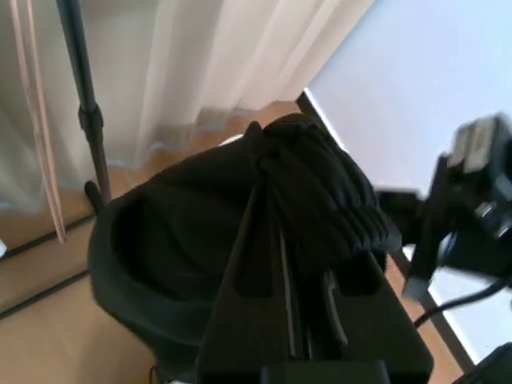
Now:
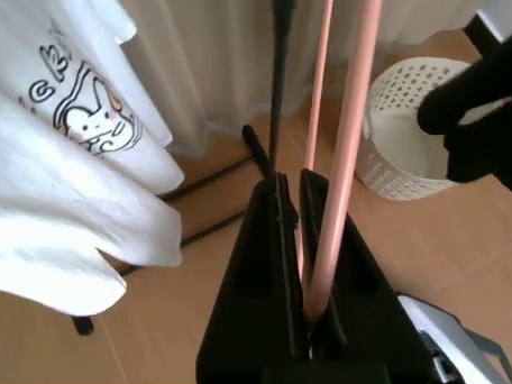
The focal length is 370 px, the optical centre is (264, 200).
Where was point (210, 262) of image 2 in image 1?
[44, 328]
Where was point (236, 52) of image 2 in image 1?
[67, 123]
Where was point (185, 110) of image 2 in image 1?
[10, 175]
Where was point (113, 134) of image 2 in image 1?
out of view
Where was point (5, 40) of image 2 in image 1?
out of view
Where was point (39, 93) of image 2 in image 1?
out of view
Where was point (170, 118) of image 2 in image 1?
out of view
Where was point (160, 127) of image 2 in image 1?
out of view
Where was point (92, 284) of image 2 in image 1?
out of view
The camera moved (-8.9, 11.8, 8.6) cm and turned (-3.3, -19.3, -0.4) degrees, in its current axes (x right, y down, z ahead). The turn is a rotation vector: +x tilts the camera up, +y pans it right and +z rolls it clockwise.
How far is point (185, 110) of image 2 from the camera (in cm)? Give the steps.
Match in image 1: (10, 175)
Lens distortion: small
With the camera's turn undone = (10, 175) rotated by (3.3, 19.3, 0.4) degrees = (163, 157)
Shift in y = 157 - 110 = 47 px
Pixels from centre = 157 - 200 = -43 px
Depth = (focal length * move down - pixels from centre * move ahead) / shift = (370 * 11.8 - (-43) * 8.6) / 47 = (4366 - (-369.8)) / 47 = 4735.8 / 47 = 100.8 cm
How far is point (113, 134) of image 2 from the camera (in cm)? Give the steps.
Match in image 1: out of view, so can't triangulate
Depth ≈ 57.5 cm
